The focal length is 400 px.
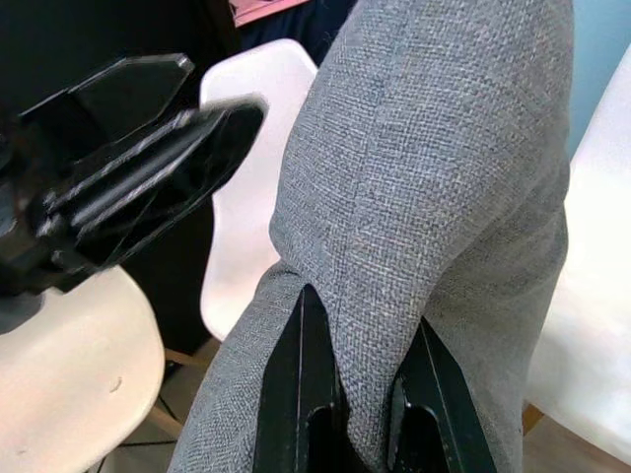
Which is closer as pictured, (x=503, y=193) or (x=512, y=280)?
(x=503, y=193)

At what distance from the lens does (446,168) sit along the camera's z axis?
0.068 metres

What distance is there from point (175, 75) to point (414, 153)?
14.2 centimetres

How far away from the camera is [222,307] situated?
760 millimetres

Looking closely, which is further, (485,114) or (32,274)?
(32,274)

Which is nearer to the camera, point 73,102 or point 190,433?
point 190,433

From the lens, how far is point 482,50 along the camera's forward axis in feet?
0.227

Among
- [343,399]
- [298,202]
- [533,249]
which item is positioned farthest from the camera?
[533,249]

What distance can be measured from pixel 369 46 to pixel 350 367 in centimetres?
6.0

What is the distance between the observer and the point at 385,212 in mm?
68

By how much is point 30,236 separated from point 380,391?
0.361 ft

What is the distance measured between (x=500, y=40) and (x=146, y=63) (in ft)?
0.496

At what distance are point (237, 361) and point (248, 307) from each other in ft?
0.080

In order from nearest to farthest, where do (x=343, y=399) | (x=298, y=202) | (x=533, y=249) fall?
(x=343, y=399)
(x=298, y=202)
(x=533, y=249)

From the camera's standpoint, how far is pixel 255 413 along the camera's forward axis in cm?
8.0

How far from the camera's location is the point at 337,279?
0.239 ft

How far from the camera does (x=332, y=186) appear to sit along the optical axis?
0.078 m

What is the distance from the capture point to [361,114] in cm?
7.5

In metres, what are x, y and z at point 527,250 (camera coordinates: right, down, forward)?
(0.068, 0.006, 0.128)

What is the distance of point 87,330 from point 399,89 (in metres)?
0.901

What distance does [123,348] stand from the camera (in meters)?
0.752

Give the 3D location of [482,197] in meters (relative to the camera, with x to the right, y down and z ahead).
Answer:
(0.030, -0.006, 0.071)

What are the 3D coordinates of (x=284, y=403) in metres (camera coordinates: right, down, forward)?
(-0.005, 0.028, 0.064)
